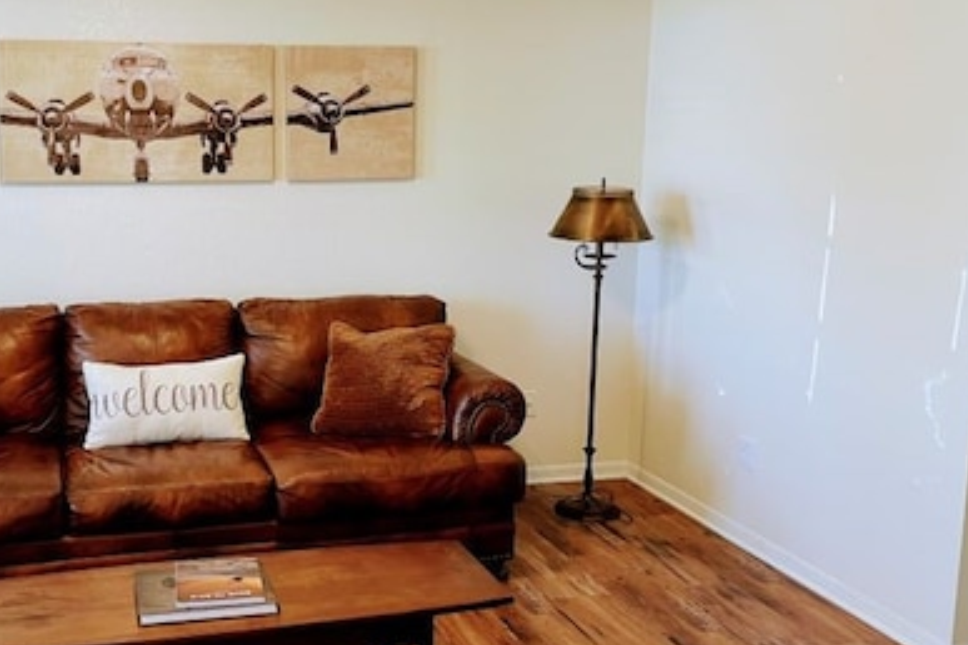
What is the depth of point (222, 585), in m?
2.854
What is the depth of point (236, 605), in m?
2.729
